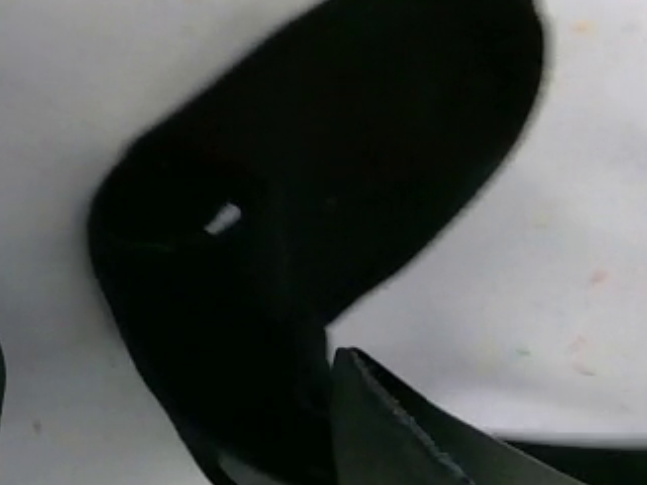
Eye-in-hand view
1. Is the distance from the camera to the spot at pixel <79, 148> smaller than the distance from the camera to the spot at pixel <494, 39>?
yes
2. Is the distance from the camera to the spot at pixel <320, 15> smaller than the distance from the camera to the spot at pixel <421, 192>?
yes
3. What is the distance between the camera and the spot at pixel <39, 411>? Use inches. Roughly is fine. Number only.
7
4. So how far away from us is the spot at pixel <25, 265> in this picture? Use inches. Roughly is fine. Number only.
7
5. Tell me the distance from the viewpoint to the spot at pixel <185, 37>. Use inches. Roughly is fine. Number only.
7
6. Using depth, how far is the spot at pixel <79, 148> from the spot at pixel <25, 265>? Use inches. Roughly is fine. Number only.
1
